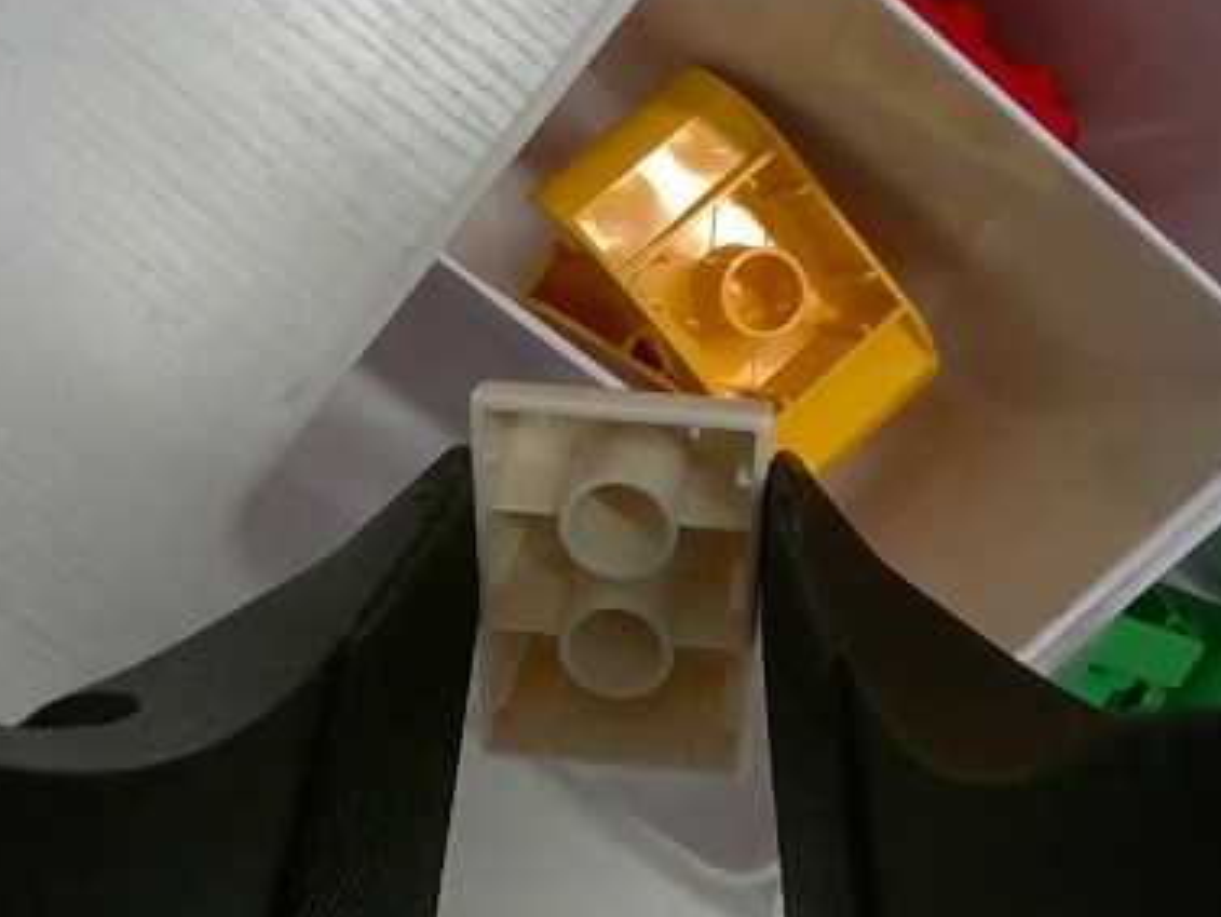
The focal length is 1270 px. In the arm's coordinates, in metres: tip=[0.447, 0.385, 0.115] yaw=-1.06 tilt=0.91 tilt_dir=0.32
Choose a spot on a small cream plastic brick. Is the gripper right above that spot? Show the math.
Small cream plastic brick: at (620, 500)
Where the gripper would land: (620, 484)
Error right in the image ~ -0.002 m
Error up in the image ~ -0.001 m
Image right, in the arm's axes = (cos(yaw), sin(yaw)) = (cos(-1.06), sin(-1.06)) = (0.489, -0.872)
Image up, in the arm's axes = (-sin(yaw), cos(yaw)) = (0.872, 0.489)
Move = error right * image right + error up * image up = -0.002 * (0.489, -0.872) + (-0.001) * (0.872, 0.489) = (-0.002, 0.001) m
Target = tip + move = (0.447, 0.385) + (-0.002, 0.001) = (0.445, 0.386) m
Length of the move = sqrt((-0.002)**2 + 0.001**2) = 0.002 m
Lined up (within 0.02 m)? 0.002 < 0.02, so yes
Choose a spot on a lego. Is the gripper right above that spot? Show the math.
Lego: at (691, 202)
Where the gripper would land: (620, 484)
Error right in the image ~ 0.016 m
Error up in the image ~ 0.037 m
Image right, in the arm's axes = (cos(yaw), sin(yaw)) = (cos(-1.06), sin(-1.06)) = (0.489, -0.872)
Image up, in the arm's axes = (-sin(yaw), cos(yaw)) = (0.872, 0.489)
Move = error right * image right + error up * image up = 0.016 * (0.489, -0.872) + 0.037 * (0.872, 0.489) = (0.040, 0.004) m
Target = tip + move = (0.447, 0.385) + (0.040, 0.004) = (0.487, 0.389) m
Length of the move = sqrt(0.040**2 + 0.004**2) = 0.040 m
Lined up (within 0.02 m)? 0.040 >= 0.02, so no
